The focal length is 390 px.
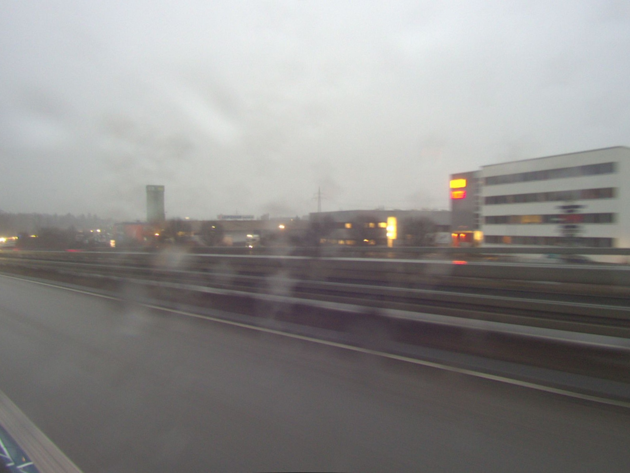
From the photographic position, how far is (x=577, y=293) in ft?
17.3

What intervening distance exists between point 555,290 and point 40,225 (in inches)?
2374

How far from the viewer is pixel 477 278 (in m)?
5.66

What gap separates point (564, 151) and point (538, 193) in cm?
701

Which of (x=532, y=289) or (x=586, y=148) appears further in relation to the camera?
(x=586, y=148)

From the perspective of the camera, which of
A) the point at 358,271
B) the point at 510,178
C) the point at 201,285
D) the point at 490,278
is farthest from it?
the point at 510,178

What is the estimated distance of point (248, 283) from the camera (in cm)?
823

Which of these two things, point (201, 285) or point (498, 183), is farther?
point (498, 183)

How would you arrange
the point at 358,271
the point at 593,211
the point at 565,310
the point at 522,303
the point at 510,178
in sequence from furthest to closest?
the point at 510,178 → the point at 593,211 → the point at 358,271 → the point at 522,303 → the point at 565,310

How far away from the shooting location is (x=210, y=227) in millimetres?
76154

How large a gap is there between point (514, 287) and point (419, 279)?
130 centimetres

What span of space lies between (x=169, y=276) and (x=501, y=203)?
6738cm

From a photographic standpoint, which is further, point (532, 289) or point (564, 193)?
point (564, 193)

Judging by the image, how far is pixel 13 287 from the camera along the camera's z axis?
13729mm

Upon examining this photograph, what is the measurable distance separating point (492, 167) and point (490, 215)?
7.93m

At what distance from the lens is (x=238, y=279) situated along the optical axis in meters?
8.40

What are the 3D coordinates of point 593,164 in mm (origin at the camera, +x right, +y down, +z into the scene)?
(38702, -9711, 55724)

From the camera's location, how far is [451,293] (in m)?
6.02

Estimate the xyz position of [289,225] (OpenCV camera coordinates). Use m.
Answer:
(-2.74, -1.13, 42.22)

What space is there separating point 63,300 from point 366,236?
47.1 meters

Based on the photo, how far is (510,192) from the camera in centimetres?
6571

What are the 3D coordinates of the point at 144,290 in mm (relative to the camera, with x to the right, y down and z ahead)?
(-4786, 1483, 10924)

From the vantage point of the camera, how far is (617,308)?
14.4 feet
